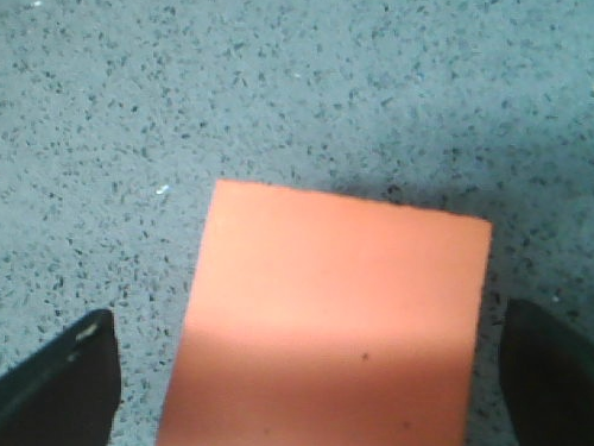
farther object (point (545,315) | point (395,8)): point (395,8)
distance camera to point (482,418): 0.164 meters
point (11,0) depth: 0.229 meters
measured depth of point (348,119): 0.192 meters
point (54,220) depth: 0.203 meters
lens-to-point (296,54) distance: 0.201 meters
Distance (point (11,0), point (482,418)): 0.225 meters
